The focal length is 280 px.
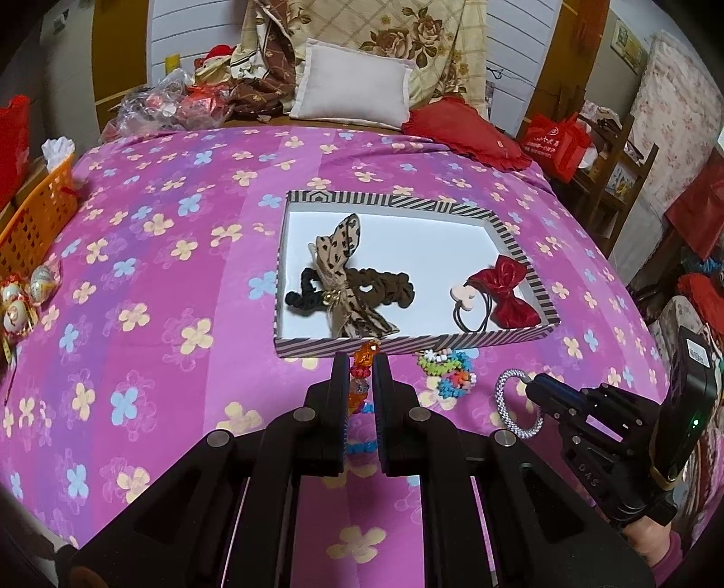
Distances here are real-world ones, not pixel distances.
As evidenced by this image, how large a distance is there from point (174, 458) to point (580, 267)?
708 mm

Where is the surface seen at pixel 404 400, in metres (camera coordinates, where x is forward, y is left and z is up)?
(0.083, -0.014, -0.033)

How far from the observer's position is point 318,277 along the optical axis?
0.298m

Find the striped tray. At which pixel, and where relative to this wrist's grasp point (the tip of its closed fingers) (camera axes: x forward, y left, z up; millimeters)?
[407,341], offset (111, -43, -5)

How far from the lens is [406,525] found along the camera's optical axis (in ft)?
0.540

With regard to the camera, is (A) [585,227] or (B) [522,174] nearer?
(B) [522,174]

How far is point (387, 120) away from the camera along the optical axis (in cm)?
80.2

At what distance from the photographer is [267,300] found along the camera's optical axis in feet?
0.920

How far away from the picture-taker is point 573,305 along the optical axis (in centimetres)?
36.5

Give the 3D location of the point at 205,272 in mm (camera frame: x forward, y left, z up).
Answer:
(289, 177, 28)

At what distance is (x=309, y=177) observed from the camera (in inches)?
17.49

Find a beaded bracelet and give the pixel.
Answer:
(362, 376)

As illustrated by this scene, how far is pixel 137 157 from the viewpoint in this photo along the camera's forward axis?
17.96 inches

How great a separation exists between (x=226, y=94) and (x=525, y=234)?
967 mm

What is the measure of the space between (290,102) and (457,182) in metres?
0.629

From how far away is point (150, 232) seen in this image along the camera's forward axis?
311 millimetres

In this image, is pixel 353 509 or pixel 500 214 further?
pixel 500 214

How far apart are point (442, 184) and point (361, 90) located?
1.787 ft

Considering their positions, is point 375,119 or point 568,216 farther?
point 375,119
